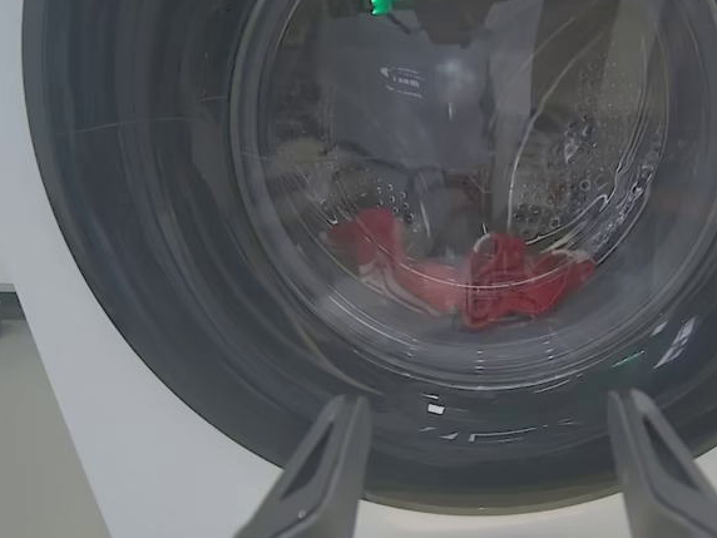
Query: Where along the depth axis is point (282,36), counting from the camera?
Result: The image puts point (282,36) at a depth of 38.4cm.
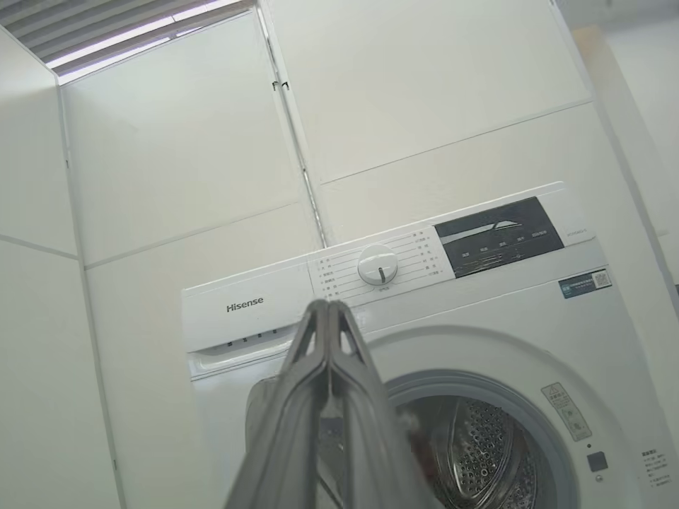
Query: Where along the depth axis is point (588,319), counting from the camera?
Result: The image puts point (588,319) at a depth of 43.9cm.
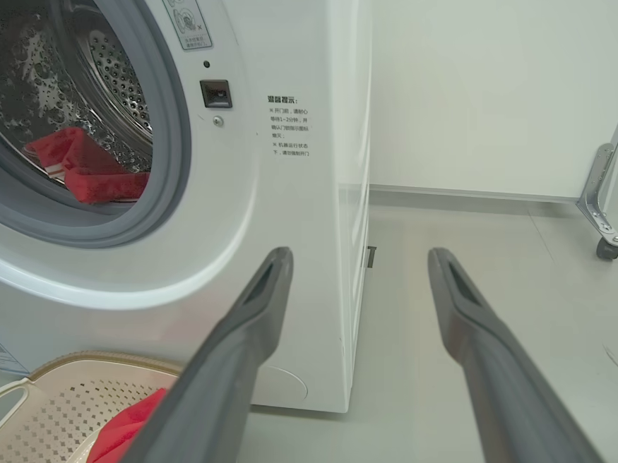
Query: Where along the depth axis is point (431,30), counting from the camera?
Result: The image puts point (431,30) at a depth of 78.4cm.
